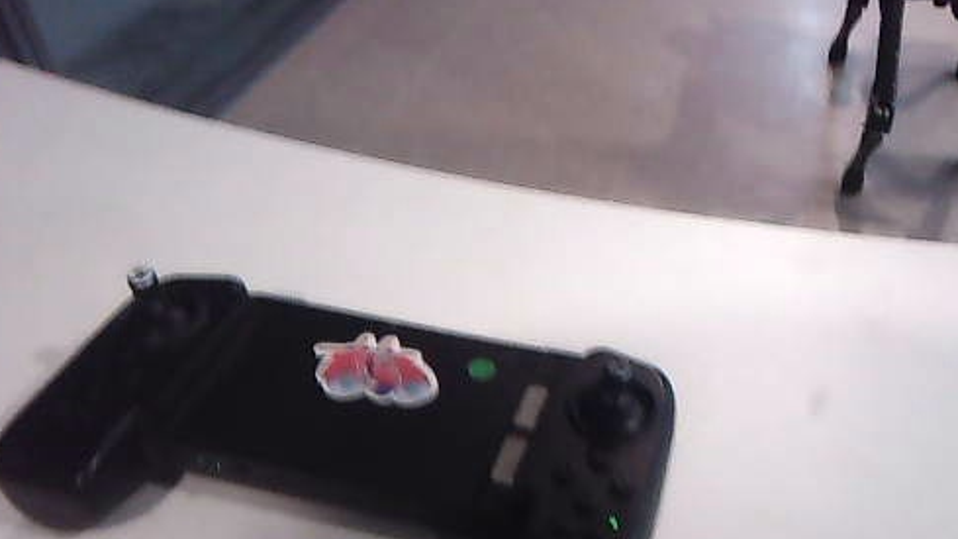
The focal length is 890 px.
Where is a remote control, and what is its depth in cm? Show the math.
Position in the image: (361, 447)
Opposite edges: (59, 369), (655, 521)
Size in the image = sqrt((655 - 59)**2 + (521 - 369)**2) = 615 px
Real size ~ 21.3 cm
Distance from the camera = focal length * real size / size in the image = 890 * 21.3 / 615 = 30.8 cm
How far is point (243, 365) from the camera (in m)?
0.33
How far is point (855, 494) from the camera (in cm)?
32.3
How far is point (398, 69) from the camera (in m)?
1.99
